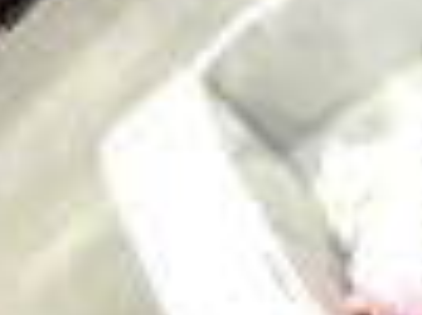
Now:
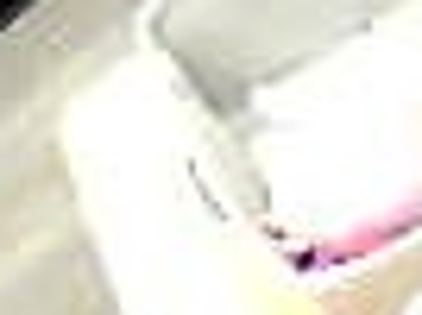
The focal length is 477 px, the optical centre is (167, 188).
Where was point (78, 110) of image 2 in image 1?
[122, 141]
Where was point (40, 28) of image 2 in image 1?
[60, 13]
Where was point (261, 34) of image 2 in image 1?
[320, 72]
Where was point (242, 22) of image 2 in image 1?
[300, 62]
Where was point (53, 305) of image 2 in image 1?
[97, 300]
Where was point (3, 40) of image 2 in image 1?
[23, 28]
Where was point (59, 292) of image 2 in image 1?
[102, 287]
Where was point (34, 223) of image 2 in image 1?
[72, 215]
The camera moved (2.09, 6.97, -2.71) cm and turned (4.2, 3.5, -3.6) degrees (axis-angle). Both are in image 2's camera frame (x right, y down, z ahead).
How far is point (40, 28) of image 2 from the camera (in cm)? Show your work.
In image 1: (60, 13)
Lens distortion: too large to triangulate
Estimated depth ≈ 207.0 cm
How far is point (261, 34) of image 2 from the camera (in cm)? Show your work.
In image 1: (320, 72)
Lens distortion: too large to triangulate
Estimated depth ≈ 37.0 cm
